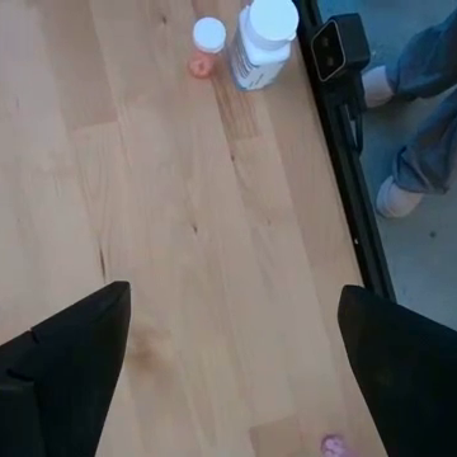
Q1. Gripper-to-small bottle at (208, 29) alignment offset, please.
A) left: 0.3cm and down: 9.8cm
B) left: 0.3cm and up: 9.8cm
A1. B

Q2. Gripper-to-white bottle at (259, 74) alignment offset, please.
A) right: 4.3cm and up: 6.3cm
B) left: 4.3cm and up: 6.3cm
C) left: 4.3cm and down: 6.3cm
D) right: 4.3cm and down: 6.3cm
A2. A

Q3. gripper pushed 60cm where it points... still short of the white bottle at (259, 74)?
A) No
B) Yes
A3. A

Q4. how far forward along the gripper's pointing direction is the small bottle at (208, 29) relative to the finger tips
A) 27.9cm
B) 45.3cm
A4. A

